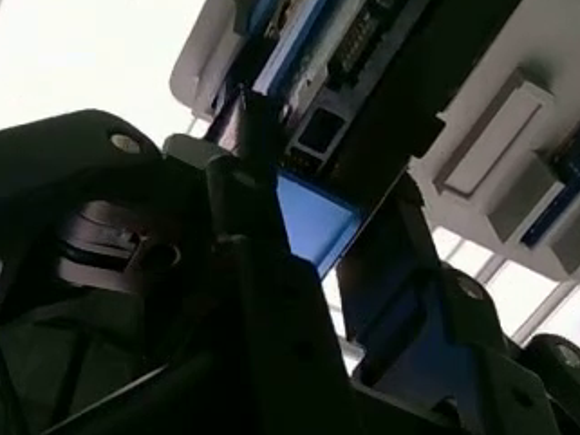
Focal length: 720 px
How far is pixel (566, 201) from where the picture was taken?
286 mm
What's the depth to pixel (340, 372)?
84 mm
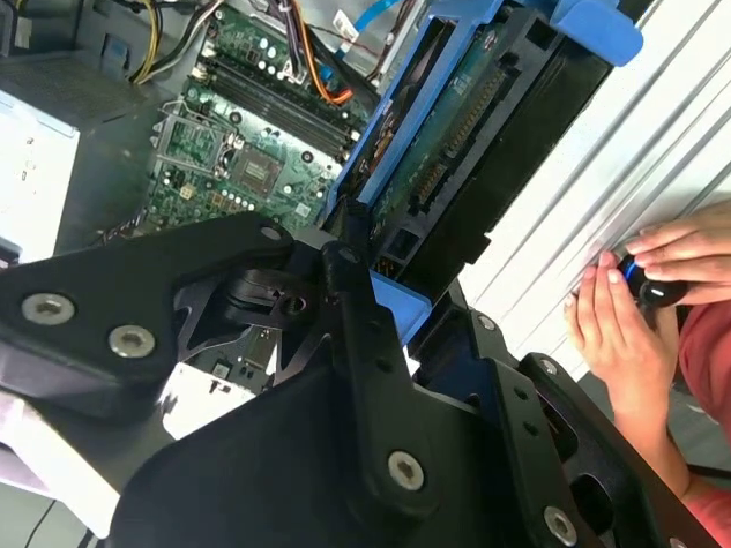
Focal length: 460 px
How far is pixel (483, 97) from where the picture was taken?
111 mm
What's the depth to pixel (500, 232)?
482 mm
